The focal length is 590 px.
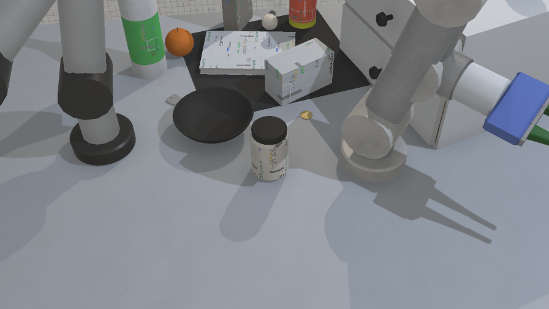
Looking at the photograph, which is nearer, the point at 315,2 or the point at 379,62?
the point at 379,62

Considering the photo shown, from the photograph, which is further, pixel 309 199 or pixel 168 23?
pixel 168 23

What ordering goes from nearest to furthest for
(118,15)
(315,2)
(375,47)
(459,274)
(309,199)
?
(459,274), (309,199), (375,47), (315,2), (118,15)

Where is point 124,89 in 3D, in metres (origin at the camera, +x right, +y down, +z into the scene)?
(-0.326, -0.142, 1.284)

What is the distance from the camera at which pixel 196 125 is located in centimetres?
119.3

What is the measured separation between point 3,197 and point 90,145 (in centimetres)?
17.7

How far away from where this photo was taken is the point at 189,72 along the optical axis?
1.32 m

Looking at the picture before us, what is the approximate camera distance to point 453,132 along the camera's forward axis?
3.711 feet

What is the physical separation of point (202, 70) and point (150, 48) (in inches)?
4.91

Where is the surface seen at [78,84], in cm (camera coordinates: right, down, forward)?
(-32.9, -11.7, 99.5)

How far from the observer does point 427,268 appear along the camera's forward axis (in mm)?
960

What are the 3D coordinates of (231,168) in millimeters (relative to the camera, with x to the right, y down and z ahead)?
(-80, 26, 1118)

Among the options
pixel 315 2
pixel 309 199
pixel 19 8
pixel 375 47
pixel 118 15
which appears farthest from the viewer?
pixel 118 15

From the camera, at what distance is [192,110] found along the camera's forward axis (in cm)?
120.9

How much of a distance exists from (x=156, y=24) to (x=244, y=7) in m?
0.26

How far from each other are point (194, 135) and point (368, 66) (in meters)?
0.40

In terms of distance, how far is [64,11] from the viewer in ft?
3.02

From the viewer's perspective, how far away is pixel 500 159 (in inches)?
44.41

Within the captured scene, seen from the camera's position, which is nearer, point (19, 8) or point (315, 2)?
point (19, 8)

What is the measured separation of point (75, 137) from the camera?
1131mm

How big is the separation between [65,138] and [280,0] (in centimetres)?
81.9

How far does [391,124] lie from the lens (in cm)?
100.7

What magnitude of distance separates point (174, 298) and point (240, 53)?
0.62 m
